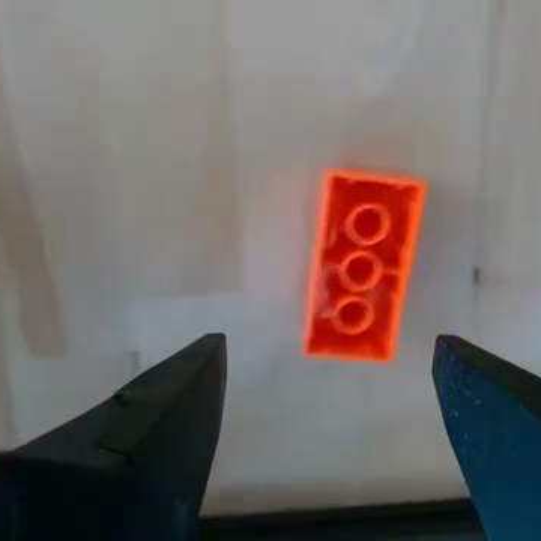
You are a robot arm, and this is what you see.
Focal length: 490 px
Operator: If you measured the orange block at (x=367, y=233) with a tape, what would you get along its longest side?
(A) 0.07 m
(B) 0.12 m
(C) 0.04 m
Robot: A
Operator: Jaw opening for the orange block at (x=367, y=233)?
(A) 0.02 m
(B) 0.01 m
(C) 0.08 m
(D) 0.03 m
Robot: D
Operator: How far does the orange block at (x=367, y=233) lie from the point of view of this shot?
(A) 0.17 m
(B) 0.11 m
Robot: A
